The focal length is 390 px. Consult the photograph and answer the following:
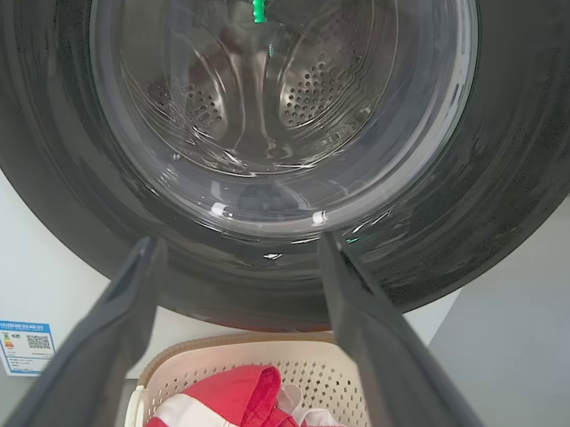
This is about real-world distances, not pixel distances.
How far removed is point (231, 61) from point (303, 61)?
65mm

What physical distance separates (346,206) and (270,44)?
173 mm

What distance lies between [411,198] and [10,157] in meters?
0.350

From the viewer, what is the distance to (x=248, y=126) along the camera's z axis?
1.209 feet

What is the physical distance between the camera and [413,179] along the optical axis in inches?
14.38

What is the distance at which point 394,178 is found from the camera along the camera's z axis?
1.224 feet

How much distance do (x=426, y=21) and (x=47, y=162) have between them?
337 millimetres

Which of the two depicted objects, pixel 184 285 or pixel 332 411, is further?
pixel 332 411

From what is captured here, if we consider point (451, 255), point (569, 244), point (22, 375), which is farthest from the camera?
point (569, 244)

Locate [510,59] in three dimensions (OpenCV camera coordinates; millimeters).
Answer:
(171, -117, 293)

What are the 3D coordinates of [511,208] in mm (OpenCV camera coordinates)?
(188, -5, 333)

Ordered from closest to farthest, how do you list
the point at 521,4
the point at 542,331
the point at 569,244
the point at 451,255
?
1. the point at 521,4
2. the point at 451,255
3. the point at 542,331
4. the point at 569,244

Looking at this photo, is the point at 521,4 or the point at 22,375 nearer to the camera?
the point at 521,4

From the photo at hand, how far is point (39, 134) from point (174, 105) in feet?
0.379

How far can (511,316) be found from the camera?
0.811 metres

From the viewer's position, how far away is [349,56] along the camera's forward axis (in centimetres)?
33.8

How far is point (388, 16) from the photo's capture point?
0.318 meters

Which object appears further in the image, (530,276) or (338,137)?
(530,276)

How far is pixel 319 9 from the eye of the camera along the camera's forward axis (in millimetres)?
311

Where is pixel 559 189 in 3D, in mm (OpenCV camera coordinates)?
(215, -19, 314)

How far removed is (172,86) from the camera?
0.333 m

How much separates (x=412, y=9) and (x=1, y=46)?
317 millimetres

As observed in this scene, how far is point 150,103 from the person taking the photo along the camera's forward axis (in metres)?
0.333
